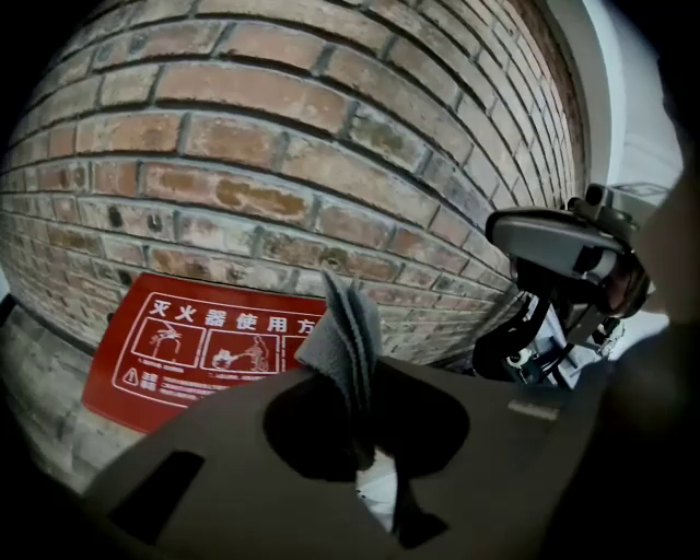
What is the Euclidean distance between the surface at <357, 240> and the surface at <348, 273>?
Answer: ~0.064 m
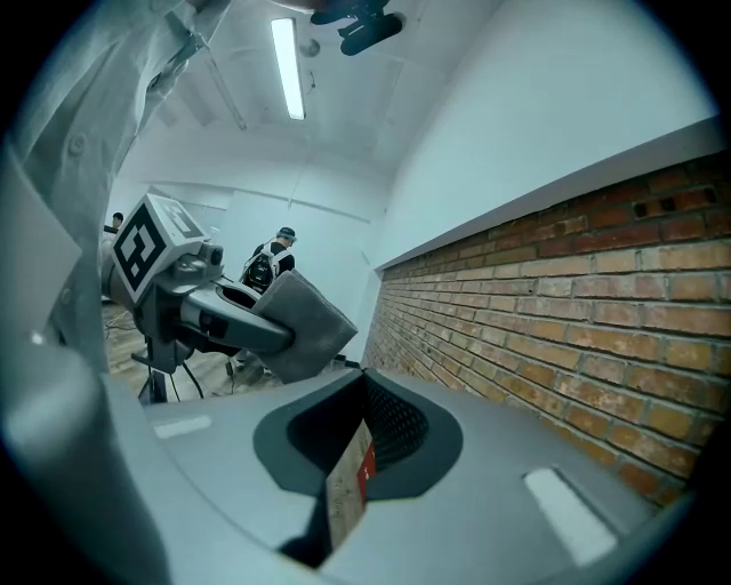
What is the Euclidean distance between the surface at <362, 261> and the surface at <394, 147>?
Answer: ~1.804 m
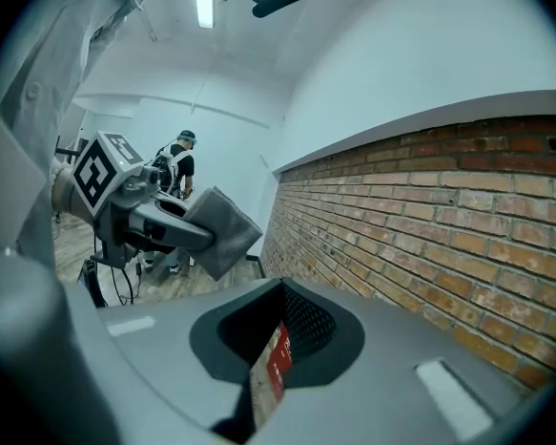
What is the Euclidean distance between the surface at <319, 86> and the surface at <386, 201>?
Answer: ~1.255 m
